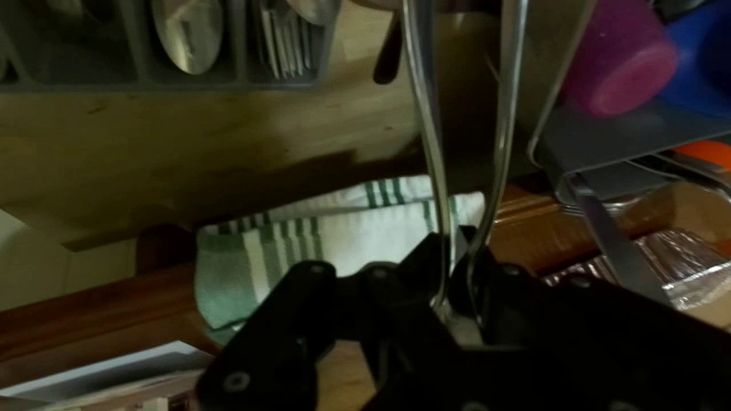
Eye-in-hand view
Is the spot at pixel 109,358 nearer to the camera than the spot at pixel 134,37, or the other way round?
=> spot at pixel 134,37
Estimate the distance between the camera and the spot at pixel 63,117. Answer in mm. Digits only.
=> 343
Give the depth of the spot at pixel 405,104 relative to the camera. Answer in mm. Digits only.
=> 420
How far into the scene is the spot at pixel 479,166, counting from the camera? Answer in mm. Digits only.
=> 526
depth of the spot at pixel 400,60
Answer in mm. Digits only.
=> 380
quick q: the spot at pixel 183,35 under 500mm from the cam? (yes/no)
=> Yes
